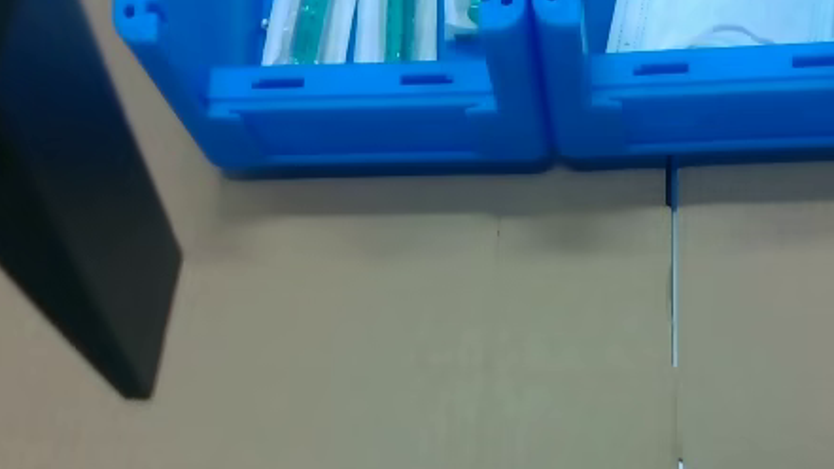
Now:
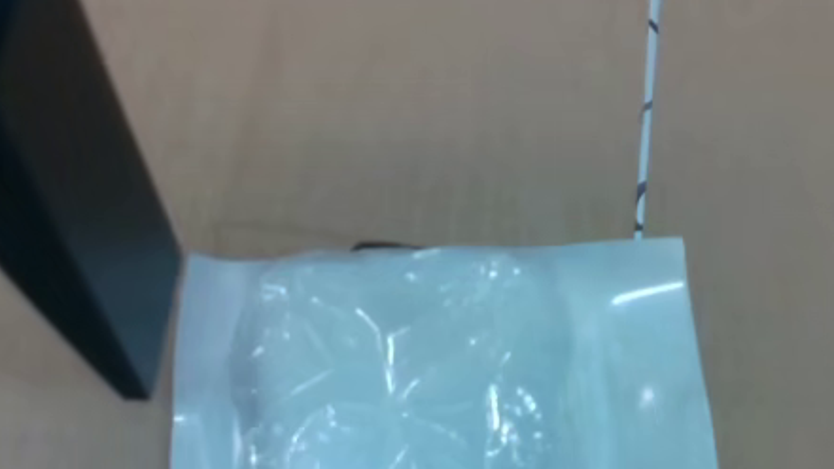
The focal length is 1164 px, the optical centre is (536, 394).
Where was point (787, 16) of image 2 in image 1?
out of view
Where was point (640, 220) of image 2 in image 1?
out of view
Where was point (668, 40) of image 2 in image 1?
out of view
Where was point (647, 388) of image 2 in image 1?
out of view
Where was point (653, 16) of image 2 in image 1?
out of view
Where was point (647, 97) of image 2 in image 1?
out of view
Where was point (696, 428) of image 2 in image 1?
out of view
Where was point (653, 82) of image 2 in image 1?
out of view
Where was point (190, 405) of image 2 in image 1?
out of view
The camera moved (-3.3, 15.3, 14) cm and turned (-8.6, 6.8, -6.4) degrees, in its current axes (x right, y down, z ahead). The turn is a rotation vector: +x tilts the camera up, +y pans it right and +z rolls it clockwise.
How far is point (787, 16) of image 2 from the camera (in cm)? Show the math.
Same point in image 1: out of view, so can't triangulate
Estimated depth: about 24.0 cm
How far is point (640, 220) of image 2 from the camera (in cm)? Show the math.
Same point in image 1: out of view, so can't triangulate
Estimated depth: about 21.7 cm
